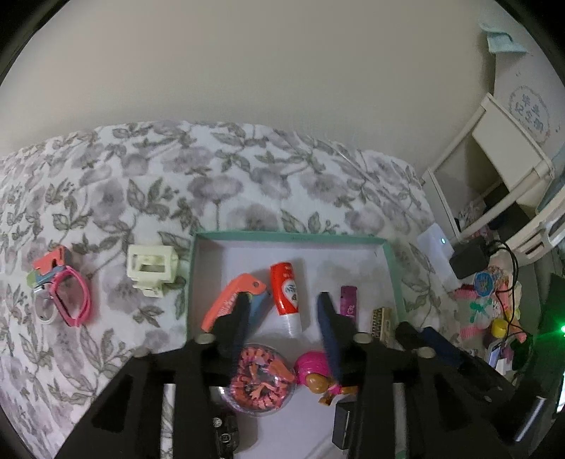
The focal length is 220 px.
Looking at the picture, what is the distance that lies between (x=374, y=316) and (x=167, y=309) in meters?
0.230

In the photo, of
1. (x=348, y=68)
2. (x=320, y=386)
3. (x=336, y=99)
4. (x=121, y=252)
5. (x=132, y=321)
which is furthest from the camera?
(x=336, y=99)

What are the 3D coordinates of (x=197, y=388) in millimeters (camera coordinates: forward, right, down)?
(52, -25, 44)

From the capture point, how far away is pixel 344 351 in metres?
0.072

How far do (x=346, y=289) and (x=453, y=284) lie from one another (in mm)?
215

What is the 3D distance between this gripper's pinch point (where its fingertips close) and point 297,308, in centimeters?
8.4

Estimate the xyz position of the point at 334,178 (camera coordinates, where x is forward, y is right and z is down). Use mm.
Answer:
(330, 86, -104)

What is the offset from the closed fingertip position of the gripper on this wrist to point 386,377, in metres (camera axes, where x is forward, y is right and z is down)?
(-0.076, 0.035, 0.009)

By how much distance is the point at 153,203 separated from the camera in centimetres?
24.1

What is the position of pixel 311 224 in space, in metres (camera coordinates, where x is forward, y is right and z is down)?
(0.280, 0.039, -0.024)

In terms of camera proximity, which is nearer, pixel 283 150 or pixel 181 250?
pixel 181 250

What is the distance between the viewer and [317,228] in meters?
0.279

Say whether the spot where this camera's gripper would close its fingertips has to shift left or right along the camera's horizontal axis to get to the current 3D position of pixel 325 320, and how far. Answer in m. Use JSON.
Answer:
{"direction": "right", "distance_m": 0.021}

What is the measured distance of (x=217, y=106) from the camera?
0.324m

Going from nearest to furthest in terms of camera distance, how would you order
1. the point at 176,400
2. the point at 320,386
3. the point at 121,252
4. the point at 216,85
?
the point at 176,400 < the point at 320,386 < the point at 121,252 < the point at 216,85

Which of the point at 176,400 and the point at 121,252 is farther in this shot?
the point at 121,252

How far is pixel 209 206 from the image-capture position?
257 mm

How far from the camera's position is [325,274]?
24.7 centimetres

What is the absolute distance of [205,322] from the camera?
179 mm

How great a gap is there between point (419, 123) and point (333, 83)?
0.211m

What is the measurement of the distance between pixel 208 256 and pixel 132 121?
1.153ft

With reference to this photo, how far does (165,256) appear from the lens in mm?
191

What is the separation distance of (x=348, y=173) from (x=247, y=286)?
0.260 m

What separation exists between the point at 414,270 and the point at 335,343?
27.7 cm

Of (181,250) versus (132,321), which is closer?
(132,321)

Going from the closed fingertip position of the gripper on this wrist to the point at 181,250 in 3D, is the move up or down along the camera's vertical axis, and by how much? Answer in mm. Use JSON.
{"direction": "up", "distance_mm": 26}

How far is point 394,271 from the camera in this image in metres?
0.242
